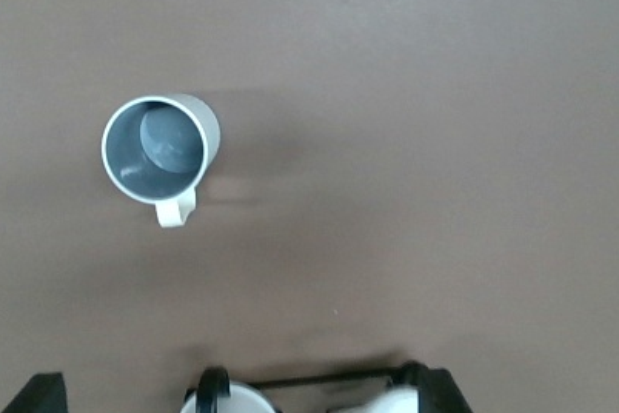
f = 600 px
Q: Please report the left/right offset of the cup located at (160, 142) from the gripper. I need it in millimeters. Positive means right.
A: -97
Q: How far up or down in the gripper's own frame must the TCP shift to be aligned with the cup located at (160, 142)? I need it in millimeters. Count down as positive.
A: -35
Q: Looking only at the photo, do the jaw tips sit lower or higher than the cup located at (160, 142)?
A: lower
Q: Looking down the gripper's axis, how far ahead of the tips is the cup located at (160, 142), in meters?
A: 0.390
